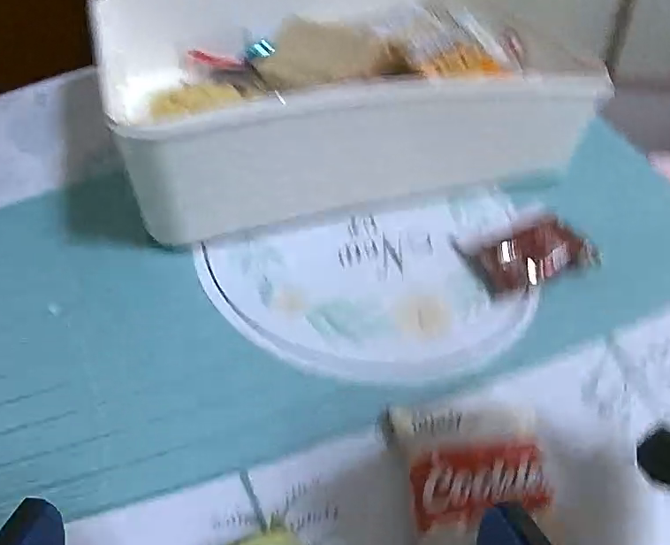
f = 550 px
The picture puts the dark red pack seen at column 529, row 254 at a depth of 29.4 centimeters.
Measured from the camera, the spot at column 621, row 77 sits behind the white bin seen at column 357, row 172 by 105.3 centimeters.
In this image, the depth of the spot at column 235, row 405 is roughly 23.1 centimeters.
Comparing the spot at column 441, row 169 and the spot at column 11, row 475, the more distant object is the spot at column 441, row 169.
